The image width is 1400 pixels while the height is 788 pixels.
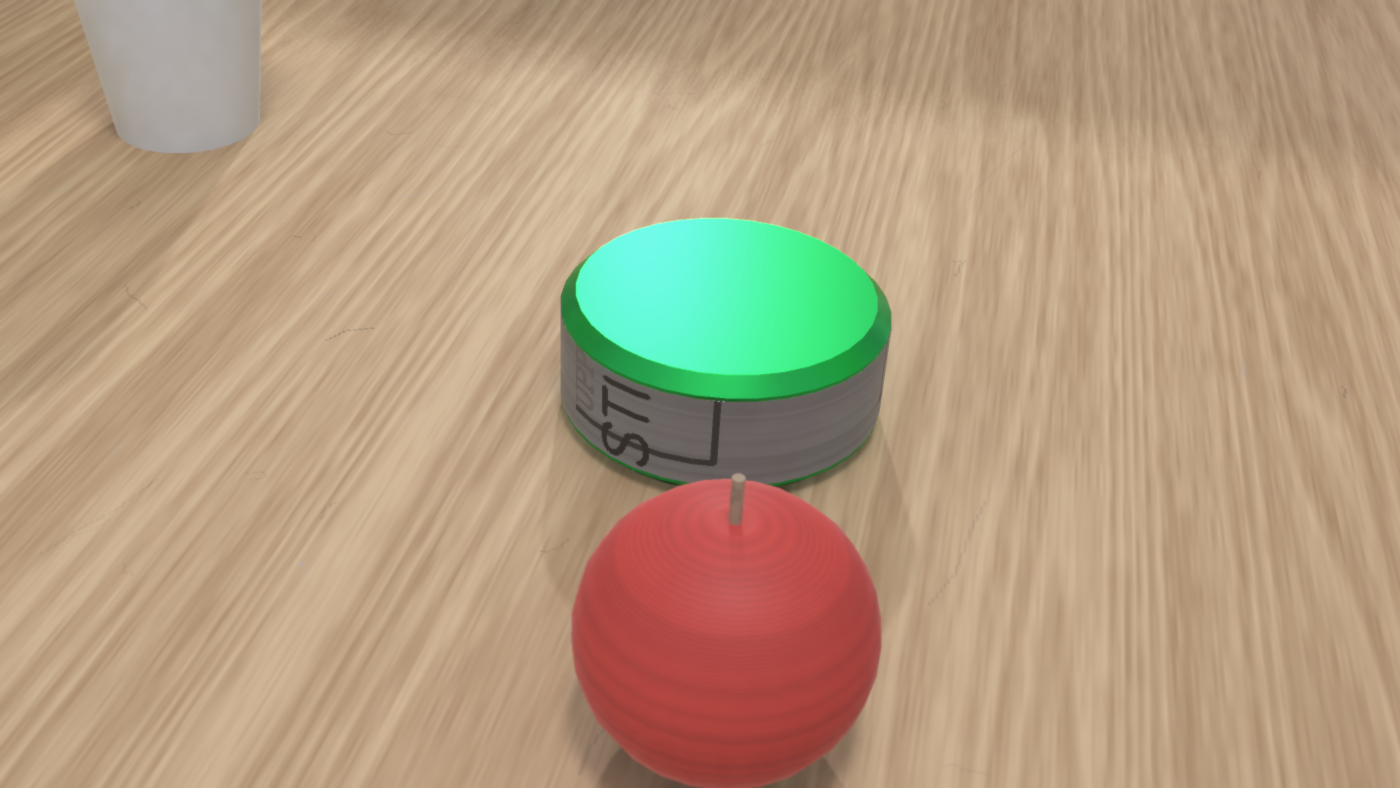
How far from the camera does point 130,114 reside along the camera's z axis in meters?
0.510

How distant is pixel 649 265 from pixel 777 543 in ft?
0.450

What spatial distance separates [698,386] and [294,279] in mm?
154

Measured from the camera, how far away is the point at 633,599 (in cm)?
27.8

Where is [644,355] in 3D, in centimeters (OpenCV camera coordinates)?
(-1.3, -0.9, 36.6)

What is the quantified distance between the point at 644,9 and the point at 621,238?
0.263 m

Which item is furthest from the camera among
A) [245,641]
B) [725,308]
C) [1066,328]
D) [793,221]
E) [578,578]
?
[793,221]

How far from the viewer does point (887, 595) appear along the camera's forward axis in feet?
1.157

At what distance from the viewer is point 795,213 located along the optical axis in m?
0.504

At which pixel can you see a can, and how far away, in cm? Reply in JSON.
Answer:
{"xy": [723, 352], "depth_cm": 36.9}

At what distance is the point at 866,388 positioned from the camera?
381 millimetres

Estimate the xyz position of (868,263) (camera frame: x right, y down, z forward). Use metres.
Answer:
(0.052, -0.041, 0.479)

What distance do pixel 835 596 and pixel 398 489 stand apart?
0.138m

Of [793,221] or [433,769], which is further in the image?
[793,221]

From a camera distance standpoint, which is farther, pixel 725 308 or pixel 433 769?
pixel 725 308

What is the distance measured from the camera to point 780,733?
10.85 inches

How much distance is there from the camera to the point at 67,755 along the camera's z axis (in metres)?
0.302

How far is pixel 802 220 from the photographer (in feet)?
1.640
